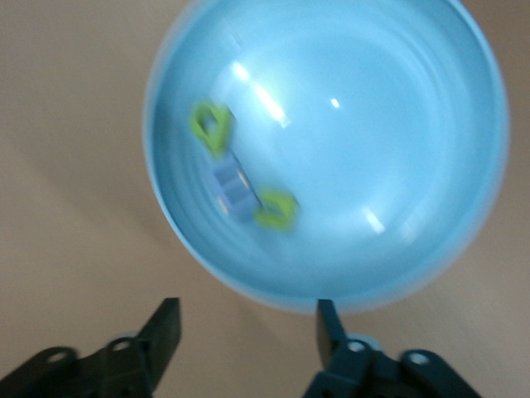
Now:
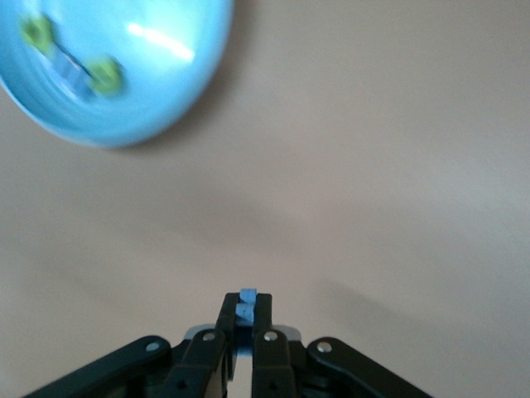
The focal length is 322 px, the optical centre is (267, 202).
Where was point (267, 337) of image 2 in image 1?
on the gripper
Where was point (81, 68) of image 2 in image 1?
[250, 187]
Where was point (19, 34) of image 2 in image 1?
[188, 121]
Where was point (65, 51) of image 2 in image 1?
[237, 161]
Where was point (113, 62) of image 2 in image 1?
[293, 199]
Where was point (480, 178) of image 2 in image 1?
out of view
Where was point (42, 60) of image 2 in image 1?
[205, 160]
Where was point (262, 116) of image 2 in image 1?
[424, 314]
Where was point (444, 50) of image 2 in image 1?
out of view
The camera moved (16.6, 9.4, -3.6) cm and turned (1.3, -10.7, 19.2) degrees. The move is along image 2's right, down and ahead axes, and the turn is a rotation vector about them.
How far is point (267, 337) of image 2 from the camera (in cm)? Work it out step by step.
In image 1: it moves with the camera, so can't triangulate
Estimated depth ≈ 11.7 cm
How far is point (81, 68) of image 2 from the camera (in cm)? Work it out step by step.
In image 1: (250, 187)
Lens distortion: small
With the camera's turn undone = (250, 187) rotated by (-1.3, 10.7, -19.2) degrees = (306, 191)
Shift in x = 306 − 81 = 225 px
Pixels from centre = 306 − 267 = 39 px
Depth = (focal length × move right − pixels from centre × move ahead) / shift = (322 × 16.6 − 39 × (-3.6)) / 225 = (5345.2 − (-140.4)) / 225 = 5485.6 / 225 = 24.4 cm
